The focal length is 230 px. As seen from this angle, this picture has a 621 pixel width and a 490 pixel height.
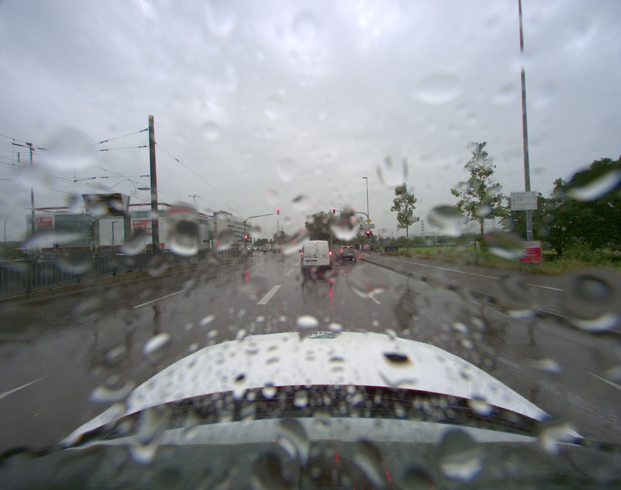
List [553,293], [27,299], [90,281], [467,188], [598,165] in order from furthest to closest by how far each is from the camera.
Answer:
[598,165], [467,188], [90,281], [27,299], [553,293]

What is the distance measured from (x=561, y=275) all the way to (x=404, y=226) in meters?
17.6

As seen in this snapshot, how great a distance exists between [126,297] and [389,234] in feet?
92.4

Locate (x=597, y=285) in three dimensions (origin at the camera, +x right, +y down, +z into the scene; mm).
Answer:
(7730, 1140, 6345)

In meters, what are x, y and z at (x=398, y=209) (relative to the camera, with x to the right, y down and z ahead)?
(9.33, -3.80, 25.93)

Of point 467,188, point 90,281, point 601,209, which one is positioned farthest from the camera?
point 601,209

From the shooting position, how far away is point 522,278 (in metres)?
8.05

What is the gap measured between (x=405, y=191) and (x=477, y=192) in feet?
37.9

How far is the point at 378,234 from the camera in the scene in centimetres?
3178

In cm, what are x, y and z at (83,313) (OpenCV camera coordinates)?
(-815, 244, 820)

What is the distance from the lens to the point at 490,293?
6402 mm

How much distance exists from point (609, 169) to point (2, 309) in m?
49.3

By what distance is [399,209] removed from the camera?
2580 centimetres

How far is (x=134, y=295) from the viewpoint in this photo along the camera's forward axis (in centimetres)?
1063

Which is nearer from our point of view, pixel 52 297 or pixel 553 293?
pixel 553 293

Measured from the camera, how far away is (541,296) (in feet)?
18.8

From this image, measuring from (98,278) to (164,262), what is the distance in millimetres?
3951

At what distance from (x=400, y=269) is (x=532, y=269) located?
213 inches

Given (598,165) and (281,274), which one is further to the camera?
(598,165)

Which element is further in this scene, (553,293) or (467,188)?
(467,188)

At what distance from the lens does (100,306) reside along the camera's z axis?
8.99 m

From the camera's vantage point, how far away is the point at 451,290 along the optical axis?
24.4 feet

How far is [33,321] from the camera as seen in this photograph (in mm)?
6765
